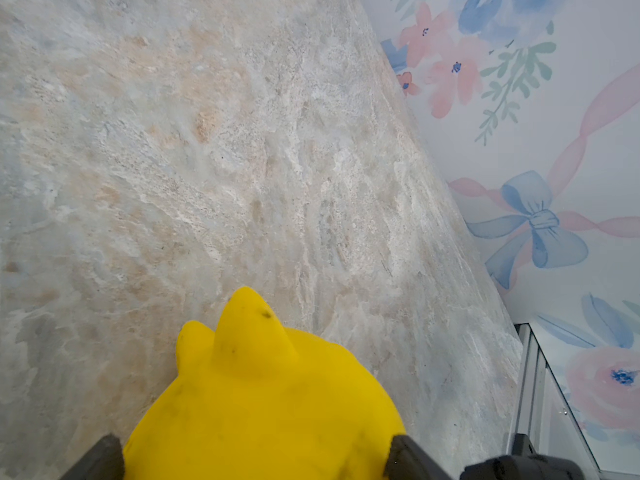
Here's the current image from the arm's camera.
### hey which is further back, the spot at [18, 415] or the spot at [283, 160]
The spot at [283, 160]

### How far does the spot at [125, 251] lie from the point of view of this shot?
6 inches

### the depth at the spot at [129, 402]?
5 inches

